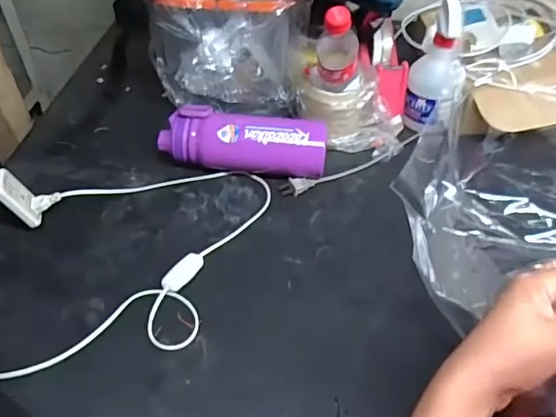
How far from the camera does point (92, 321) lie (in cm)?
55.2

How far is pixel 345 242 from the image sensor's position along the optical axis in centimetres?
64.9

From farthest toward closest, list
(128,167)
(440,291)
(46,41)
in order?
(46,41) → (128,167) → (440,291)

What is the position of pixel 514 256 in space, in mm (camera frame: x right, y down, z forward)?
(286, 58, 633)

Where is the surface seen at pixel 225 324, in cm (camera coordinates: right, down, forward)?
(-5.9, 13.0, 56.2)

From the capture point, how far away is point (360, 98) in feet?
2.324

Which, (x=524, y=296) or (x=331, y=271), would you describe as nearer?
(x=524, y=296)

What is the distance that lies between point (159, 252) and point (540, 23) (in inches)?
26.85

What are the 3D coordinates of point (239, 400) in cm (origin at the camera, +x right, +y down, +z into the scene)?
(-3.9, 19.4, 50.8)

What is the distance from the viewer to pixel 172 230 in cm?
65.3

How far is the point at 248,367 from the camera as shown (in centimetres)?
53.0

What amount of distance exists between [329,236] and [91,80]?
0.524 m

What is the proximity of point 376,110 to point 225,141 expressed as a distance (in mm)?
228

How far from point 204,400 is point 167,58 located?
511 mm

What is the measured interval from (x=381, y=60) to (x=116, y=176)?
0.436 meters

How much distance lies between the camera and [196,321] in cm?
56.1

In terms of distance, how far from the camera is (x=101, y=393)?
1.643 feet

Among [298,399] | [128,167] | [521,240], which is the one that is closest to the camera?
[298,399]

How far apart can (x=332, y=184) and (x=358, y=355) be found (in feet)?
0.872

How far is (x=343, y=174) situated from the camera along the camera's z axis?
74.8 centimetres

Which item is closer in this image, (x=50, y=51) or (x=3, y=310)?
(x=3, y=310)

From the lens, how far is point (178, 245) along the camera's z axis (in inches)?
24.98

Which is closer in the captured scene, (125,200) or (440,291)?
(440,291)
